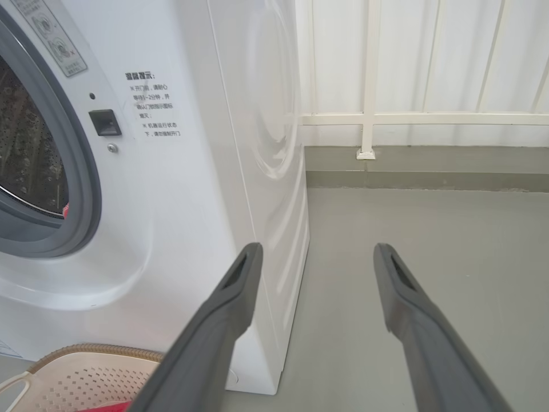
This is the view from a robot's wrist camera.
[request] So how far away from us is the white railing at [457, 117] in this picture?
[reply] approximately 1.019 m
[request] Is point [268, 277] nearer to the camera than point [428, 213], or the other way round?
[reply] point [268, 277]
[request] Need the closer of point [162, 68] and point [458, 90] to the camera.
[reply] point [162, 68]
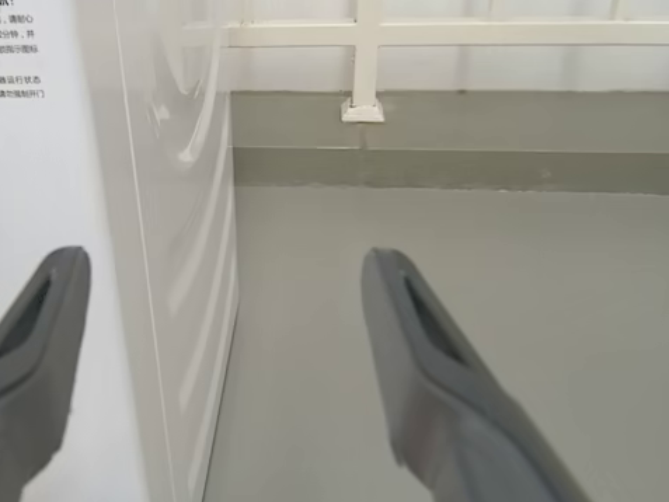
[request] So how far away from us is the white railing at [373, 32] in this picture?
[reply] approximately 1.253 m
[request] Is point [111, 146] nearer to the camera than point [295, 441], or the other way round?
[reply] point [111, 146]
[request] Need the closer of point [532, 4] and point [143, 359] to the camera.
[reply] point [143, 359]
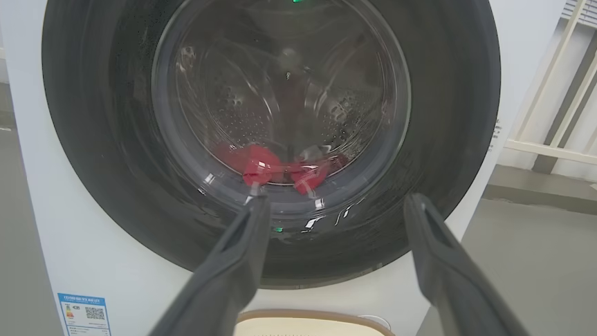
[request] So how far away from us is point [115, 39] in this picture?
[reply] approximately 0.362 m
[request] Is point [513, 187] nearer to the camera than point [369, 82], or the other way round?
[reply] point [369, 82]
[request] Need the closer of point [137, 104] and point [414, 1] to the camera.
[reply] point [414, 1]
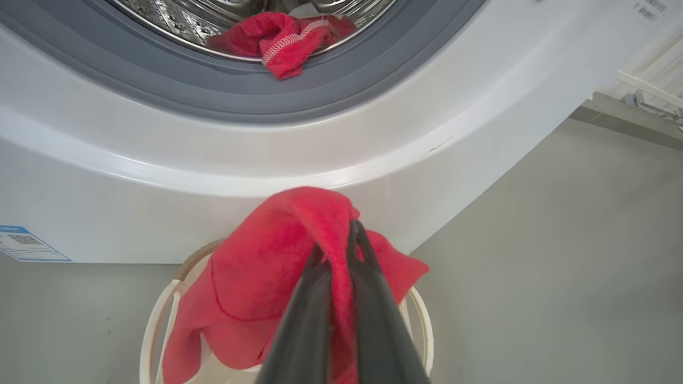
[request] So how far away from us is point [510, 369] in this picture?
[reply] approximately 0.478 m
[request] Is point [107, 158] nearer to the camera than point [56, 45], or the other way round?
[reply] point [56, 45]
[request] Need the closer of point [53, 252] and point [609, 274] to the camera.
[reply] point [53, 252]
